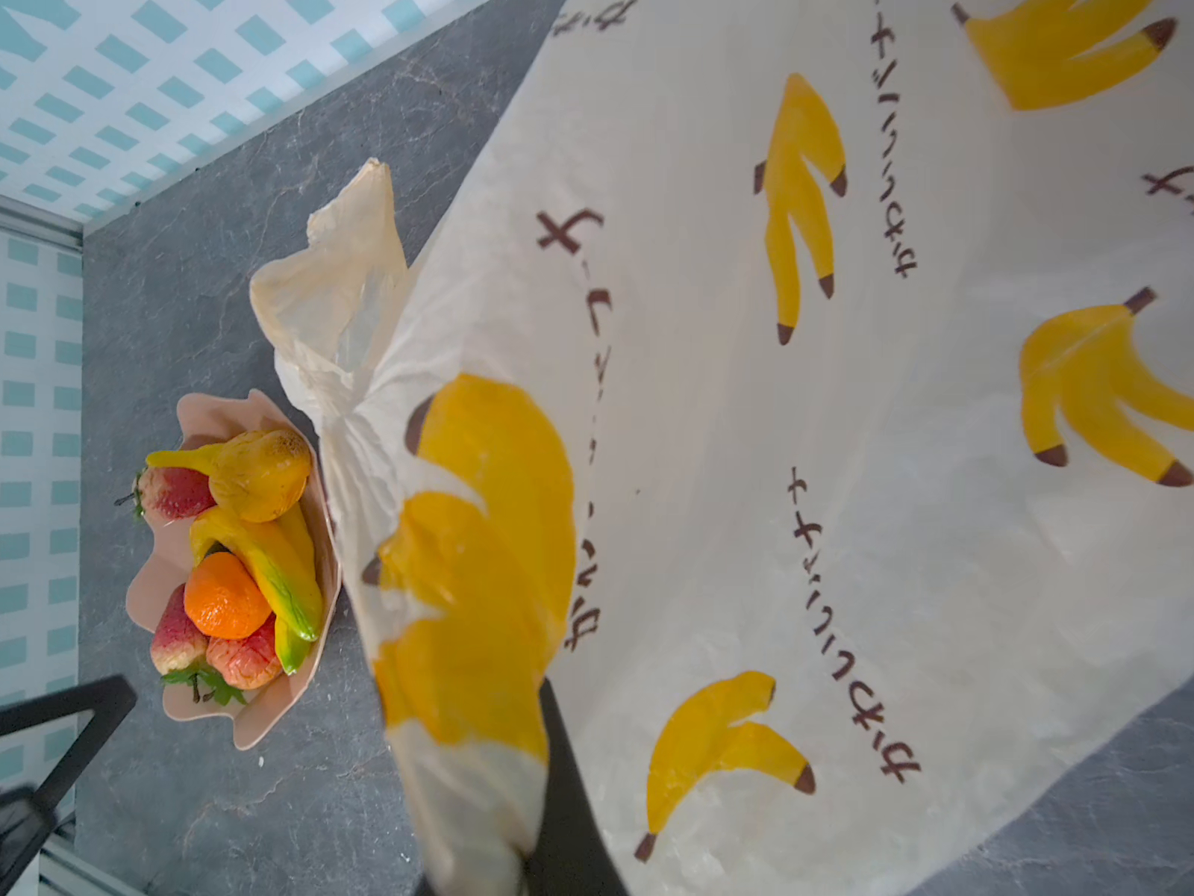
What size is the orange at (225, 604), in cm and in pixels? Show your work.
Actual size ~ 6.0 cm
Endpoints: (198, 565), (247, 636)
Apparent size = sqrt((247 - 198)**2 + (636 - 565)**2) = 86 px
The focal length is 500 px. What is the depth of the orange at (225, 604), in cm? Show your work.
Distance from the camera = focal length * actual size / apparent size = 500 * 6.0 / 86 = 34.9 cm
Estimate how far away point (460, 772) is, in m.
0.066
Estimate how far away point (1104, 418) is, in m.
0.208
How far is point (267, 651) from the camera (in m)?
0.378
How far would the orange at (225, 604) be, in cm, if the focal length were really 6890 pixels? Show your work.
Distance from the camera = focal length * actual size / apparent size = 6890 * 6.0 / 86 = 480.7 cm
